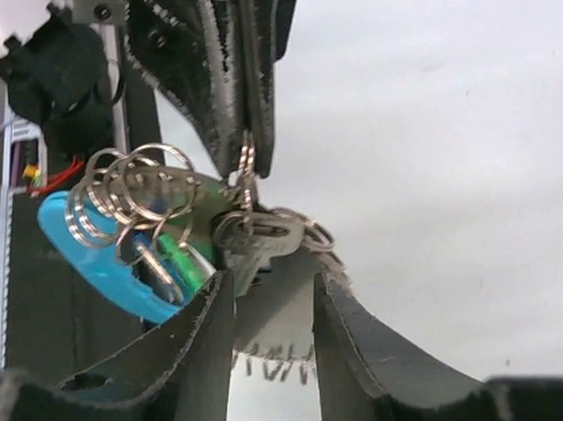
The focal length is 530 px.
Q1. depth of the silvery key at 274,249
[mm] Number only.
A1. 151

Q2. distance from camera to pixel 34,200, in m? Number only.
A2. 0.518

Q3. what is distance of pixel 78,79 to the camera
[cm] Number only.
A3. 46.2

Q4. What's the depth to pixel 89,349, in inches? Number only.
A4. 17.2

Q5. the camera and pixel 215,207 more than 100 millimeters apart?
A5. yes

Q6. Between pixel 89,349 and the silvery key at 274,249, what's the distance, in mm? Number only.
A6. 343

